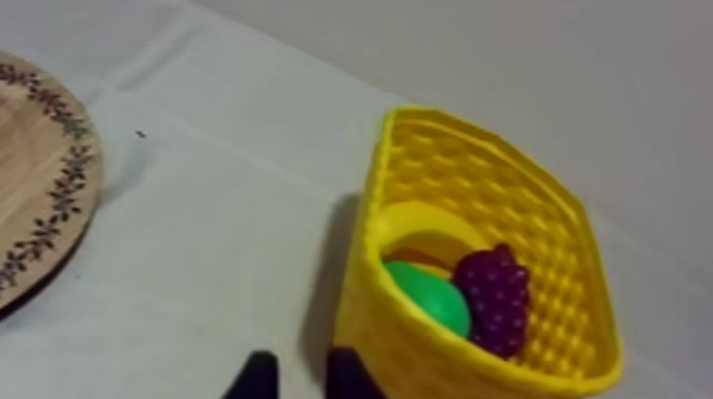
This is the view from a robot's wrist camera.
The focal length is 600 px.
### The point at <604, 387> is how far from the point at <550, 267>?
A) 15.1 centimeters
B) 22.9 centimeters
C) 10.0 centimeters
A

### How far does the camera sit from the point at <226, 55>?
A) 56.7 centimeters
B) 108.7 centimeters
A

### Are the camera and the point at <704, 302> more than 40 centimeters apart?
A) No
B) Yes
B

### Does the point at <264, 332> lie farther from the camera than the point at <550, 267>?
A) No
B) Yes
A

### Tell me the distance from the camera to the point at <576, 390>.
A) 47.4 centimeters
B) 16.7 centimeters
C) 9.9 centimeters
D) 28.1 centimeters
D

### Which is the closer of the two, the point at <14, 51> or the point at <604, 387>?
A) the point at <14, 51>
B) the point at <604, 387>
B

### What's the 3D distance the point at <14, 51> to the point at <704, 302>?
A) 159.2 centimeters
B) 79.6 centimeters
B

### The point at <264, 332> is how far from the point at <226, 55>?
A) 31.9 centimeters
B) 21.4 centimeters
A

